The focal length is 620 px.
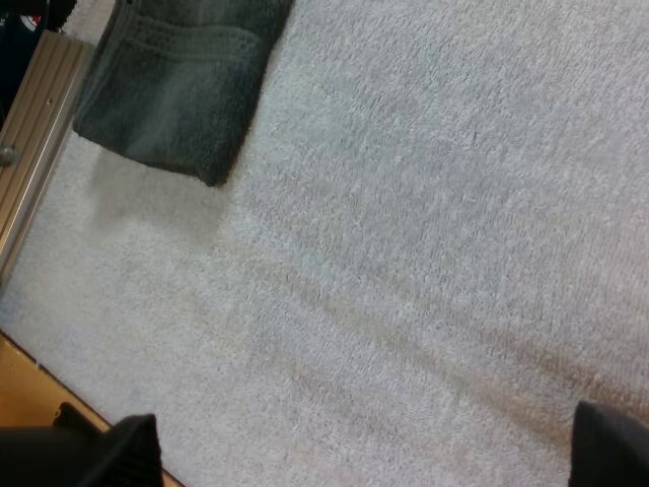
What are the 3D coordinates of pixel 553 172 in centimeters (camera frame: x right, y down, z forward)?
(11.2, -4.1, 31.4)

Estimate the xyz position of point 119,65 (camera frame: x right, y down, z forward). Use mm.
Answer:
(-160, -141, 467)

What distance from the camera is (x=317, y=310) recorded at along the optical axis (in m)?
0.375

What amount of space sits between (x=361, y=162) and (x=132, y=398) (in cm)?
23.7

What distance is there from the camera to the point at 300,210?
1.291 feet

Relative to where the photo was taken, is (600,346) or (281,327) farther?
(281,327)

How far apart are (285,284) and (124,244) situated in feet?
0.519

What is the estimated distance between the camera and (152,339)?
1.459 ft

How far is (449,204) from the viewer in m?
0.340

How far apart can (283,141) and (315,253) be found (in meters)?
0.082

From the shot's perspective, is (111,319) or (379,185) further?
(111,319)

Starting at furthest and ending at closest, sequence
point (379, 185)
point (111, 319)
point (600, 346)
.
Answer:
1. point (111, 319)
2. point (379, 185)
3. point (600, 346)

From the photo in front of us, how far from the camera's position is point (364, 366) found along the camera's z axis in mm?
353

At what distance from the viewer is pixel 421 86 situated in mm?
361

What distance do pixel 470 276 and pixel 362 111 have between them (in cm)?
12.4

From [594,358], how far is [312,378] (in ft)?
0.518

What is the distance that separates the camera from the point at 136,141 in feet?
1.495

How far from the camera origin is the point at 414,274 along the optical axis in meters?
0.345

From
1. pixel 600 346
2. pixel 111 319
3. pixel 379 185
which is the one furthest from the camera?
pixel 111 319

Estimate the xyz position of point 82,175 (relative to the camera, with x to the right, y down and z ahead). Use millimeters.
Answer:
(-207, -65, 517)

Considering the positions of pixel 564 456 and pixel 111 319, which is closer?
pixel 564 456

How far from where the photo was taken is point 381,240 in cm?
35.9

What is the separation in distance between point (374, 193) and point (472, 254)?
0.071 m
